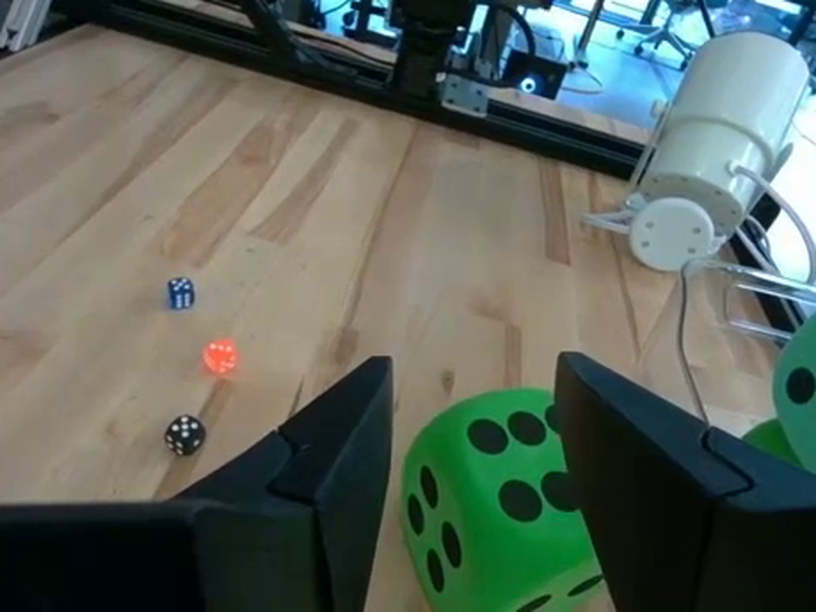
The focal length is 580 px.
In the camera view, is neither 'the gripper is right of the orange-red die at [223, 347]' nor 'the orange-red die at [223, 347] is left of the gripper' false?
yes
If the tiny purple die at [178, 290] is to end up where the green die at [498, 541] is now, must it go left or right in the camera view?
right
Rotating the image by a full turn, which half holds the tiny purple die at [178, 290], right or left?
left
Moving your eyes downward from the top of the picture, which do you hit first: the orange-red die at [223, 347] or the green die at [498, 541]?
the orange-red die
After the orange-red die at [223, 347] and the green die at [498, 541] trade places, the green die at [498, 541] ends up on which side of where it started in the image, right or left?
left
